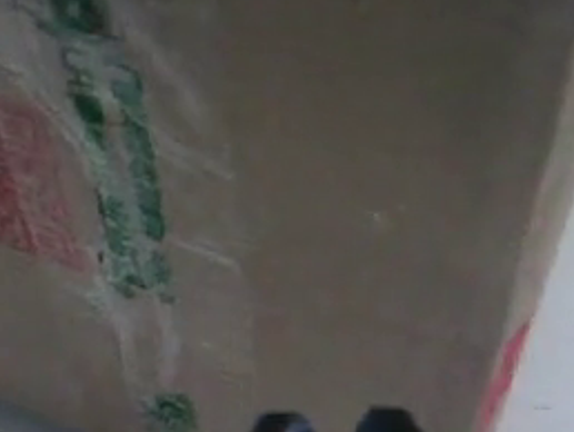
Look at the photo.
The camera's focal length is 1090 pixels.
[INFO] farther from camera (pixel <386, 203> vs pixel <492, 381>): pixel <492, 381>
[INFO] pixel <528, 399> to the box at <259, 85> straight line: 6.1 inches
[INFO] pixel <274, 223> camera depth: 7.3 inches
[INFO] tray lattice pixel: tray lattice not visible
